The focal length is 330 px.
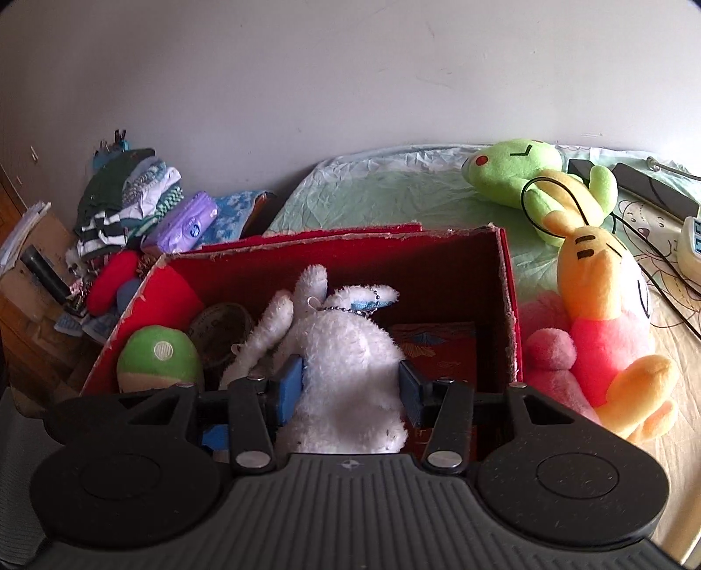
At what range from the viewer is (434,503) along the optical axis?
0.149 feet

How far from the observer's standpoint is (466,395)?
0.276 feet

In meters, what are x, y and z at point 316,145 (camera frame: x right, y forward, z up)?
(-0.072, 0.610, 0.279)

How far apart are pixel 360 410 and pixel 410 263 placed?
11.6cm

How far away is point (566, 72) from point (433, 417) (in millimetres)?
554

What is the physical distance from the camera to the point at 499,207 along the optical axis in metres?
0.381

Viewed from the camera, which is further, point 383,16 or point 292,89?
point 292,89

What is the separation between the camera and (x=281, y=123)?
59.1cm

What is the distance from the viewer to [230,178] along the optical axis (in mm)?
738

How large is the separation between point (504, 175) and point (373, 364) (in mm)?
300

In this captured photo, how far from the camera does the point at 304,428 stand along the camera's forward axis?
0.120 meters

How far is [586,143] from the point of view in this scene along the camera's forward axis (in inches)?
16.61

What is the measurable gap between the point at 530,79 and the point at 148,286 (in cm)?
58.6

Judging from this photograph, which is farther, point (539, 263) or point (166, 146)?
point (166, 146)

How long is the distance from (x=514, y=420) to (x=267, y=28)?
643mm

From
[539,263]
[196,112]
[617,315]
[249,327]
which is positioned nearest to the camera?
[617,315]

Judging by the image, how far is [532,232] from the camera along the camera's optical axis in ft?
1.102

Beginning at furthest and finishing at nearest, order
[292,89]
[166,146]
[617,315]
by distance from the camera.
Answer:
[166,146] > [292,89] > [617,315]

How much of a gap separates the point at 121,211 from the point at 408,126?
59.7 centimetres

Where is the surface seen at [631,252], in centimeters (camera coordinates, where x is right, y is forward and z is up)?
(32.2, 27.2, 3.7)

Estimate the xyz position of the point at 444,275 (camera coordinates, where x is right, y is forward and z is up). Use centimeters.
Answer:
(6.1, 21.3, 0.6)

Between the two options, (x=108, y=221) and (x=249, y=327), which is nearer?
(x=249, y=327)

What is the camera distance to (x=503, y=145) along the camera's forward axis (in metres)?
0.346
